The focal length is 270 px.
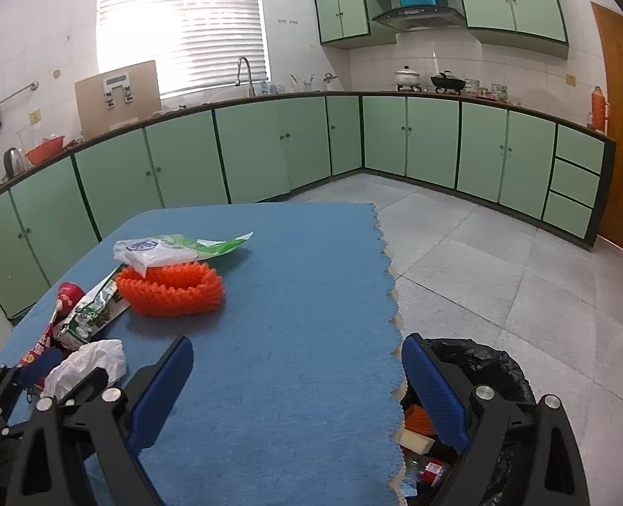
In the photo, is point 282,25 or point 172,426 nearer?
point 172,426

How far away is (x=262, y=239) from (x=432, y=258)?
1.056 metres

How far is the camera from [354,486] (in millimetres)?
124

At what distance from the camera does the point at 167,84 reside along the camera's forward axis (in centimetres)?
154.8

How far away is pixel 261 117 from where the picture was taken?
1.648 metres

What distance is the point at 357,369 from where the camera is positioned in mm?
205

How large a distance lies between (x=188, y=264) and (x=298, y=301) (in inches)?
4.69

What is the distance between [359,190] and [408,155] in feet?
1.813

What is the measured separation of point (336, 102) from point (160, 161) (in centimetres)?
145.9

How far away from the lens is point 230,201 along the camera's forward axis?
176.9 centimetres

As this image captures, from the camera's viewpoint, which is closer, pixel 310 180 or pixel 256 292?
pixel 256 292

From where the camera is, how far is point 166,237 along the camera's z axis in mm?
323

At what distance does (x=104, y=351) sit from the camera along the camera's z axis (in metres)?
0.182

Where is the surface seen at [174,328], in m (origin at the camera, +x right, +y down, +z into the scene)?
(-0.145, 0.080, 0.256)

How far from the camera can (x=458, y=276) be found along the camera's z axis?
1101 mm

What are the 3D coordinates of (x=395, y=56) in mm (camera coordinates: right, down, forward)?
(886, -2008, 2162)

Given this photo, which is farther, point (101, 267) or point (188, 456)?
point (101, 267)

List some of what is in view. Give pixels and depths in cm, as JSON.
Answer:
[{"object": "bin", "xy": [475, 406], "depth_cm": 6.3}]
